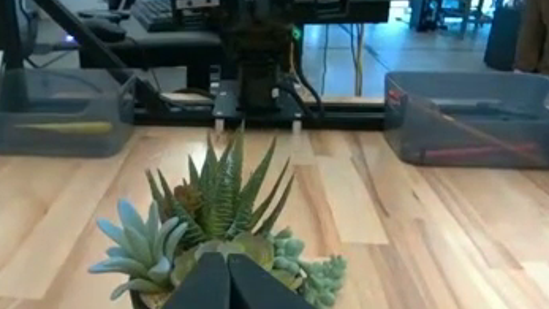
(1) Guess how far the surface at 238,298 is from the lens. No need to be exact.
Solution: 3 in
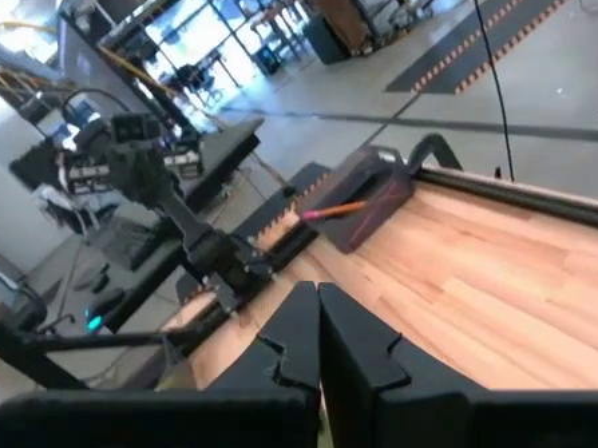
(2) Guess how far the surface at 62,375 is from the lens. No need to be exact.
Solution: 30 in
